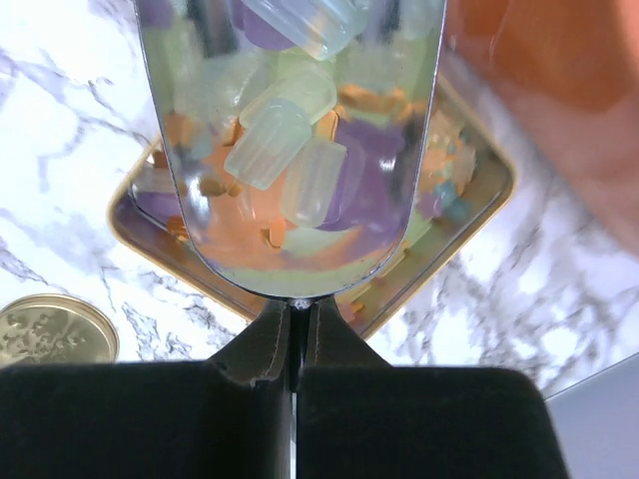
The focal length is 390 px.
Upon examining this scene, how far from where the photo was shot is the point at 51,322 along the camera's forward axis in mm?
274

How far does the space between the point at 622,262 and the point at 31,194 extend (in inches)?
19.20

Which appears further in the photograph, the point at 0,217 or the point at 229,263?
the point at 0,217

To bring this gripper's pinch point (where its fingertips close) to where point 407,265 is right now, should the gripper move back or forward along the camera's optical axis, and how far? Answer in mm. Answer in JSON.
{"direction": "forward", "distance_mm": 135}

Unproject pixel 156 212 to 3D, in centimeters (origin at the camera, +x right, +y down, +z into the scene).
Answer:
(-10.7, -1.9, 25.2)

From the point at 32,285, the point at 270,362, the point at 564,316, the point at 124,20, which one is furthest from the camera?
the point at 564,316

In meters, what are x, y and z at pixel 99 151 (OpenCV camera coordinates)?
(-0.140, -0.057, 0.243)

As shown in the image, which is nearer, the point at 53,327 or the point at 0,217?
the point at 0,217

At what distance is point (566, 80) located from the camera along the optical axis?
0.156 meters

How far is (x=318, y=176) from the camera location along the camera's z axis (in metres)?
0.099

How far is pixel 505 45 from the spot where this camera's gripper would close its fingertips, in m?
0.144

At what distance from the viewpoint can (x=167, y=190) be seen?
0.249 meters

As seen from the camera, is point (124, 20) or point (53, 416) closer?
point (53, 416)

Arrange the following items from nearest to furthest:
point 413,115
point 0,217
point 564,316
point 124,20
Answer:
point 413,115
point 124,20
point 0,217
point 564,316

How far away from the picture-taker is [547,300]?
1.213 ft

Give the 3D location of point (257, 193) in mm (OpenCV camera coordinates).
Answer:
(-16, -12, 99)

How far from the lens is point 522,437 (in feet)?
0.098

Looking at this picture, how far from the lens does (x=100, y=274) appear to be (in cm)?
27.6

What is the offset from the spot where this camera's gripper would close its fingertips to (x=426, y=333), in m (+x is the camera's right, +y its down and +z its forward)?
(0.102, 0.065, 0.209)

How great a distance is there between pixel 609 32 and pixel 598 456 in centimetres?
47.6

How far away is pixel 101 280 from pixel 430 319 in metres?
0.269

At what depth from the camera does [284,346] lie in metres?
0.087

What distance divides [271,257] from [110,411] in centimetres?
7.4

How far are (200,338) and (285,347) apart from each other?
25.1cm

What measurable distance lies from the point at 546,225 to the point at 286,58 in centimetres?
31.8

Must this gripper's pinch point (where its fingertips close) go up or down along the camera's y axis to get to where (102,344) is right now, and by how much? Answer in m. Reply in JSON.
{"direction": "down", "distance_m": 0.057}

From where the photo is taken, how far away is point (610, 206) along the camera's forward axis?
0.256 metres
